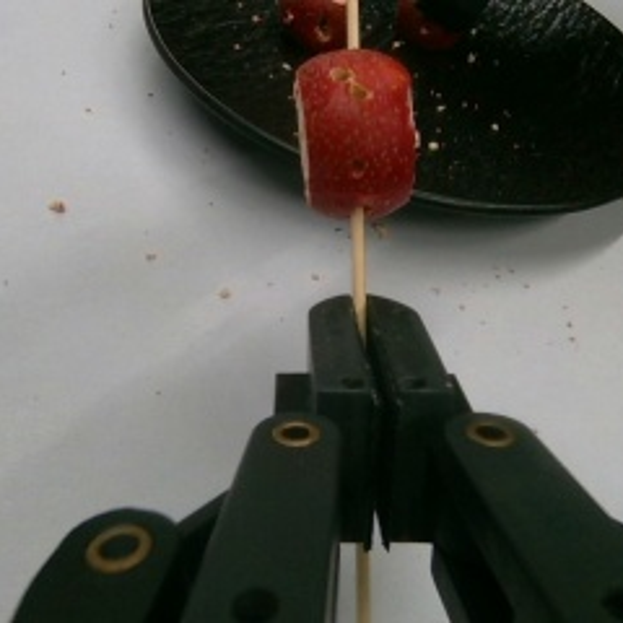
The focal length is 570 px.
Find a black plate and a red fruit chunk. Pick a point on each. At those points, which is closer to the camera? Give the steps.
Black plate: pixel (541, 99), depth ≈ 22.8 cm
Red fruit chunk: pixel (354, 84), depth ≈ 8.3 cm
Depths: 8.3 < 22.8
Closer to the camera: red fruit chunk
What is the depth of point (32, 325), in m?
0.139
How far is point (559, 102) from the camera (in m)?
0.227
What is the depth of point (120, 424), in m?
0.128
